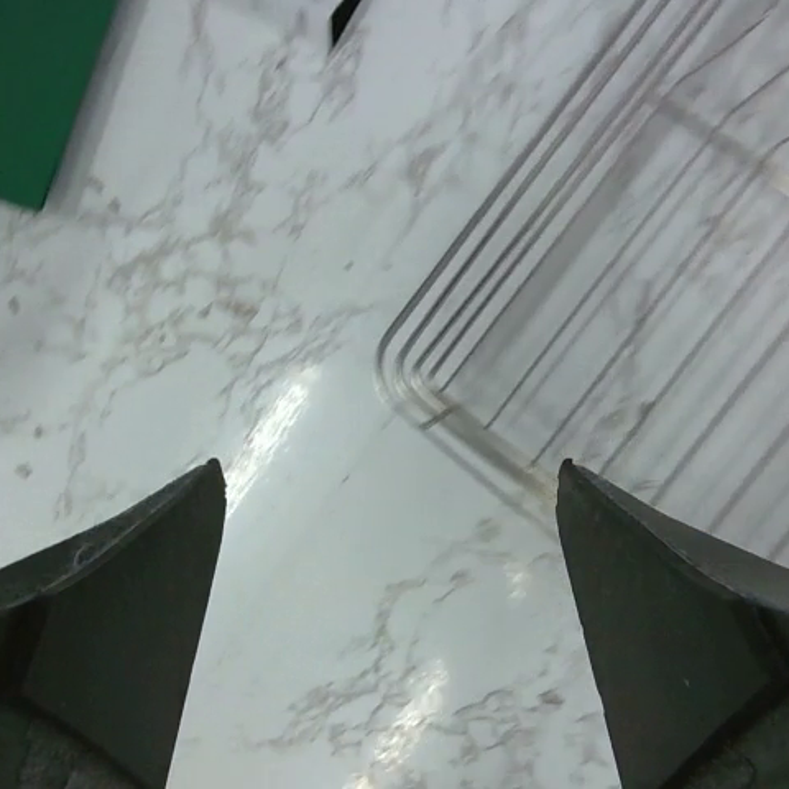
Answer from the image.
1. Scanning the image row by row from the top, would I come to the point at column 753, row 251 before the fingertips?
yes
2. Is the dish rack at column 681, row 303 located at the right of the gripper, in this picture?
yes
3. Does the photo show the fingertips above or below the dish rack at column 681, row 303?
below
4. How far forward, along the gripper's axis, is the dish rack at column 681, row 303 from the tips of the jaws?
184 mm
